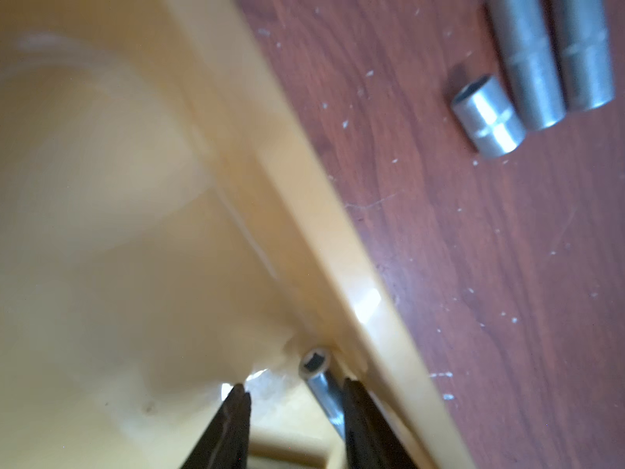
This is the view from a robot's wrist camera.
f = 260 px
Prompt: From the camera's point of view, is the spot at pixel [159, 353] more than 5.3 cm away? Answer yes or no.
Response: yes

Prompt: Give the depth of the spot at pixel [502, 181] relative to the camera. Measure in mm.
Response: 110

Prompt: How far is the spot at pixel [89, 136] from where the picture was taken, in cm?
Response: 8

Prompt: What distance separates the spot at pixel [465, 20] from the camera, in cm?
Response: 9

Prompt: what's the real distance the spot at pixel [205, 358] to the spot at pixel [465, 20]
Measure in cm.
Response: 15

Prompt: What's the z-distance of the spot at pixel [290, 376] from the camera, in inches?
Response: 4

